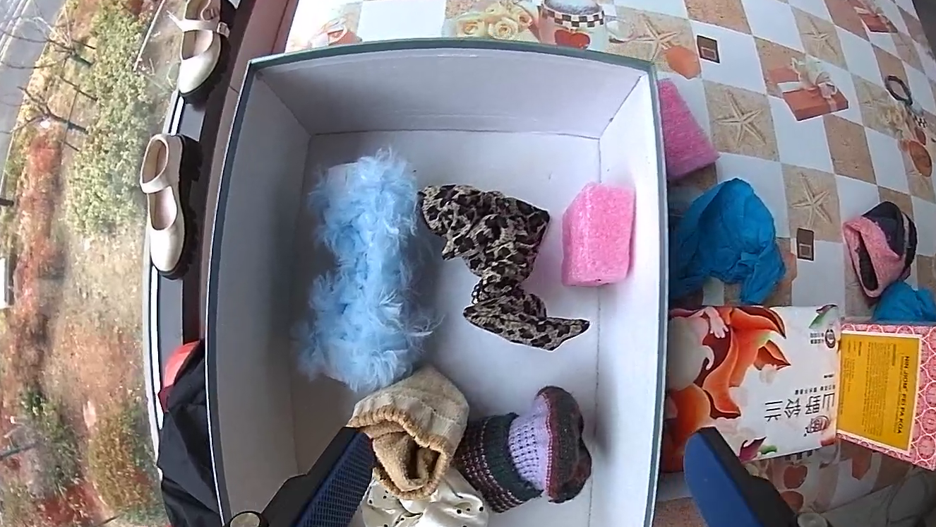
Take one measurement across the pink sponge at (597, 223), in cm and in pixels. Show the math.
True size: about 5.0 cm
Edges: (594, 285), (600, 184)
Apparent size = sqrt((600 - 594)^2 + (285 - 184)^2) = 101 px
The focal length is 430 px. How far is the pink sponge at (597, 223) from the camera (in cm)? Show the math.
Depth = focal length * true size / apparent size = 430 * 5.0 / 101 = 21.3 cm
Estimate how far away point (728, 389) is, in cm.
21.3
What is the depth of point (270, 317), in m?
0.215
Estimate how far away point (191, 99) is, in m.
0.553
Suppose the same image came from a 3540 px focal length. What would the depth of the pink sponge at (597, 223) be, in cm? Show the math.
Depth = focal length * true size / apparent size = 3540 * 5.0 / 101 = 175.2 cm
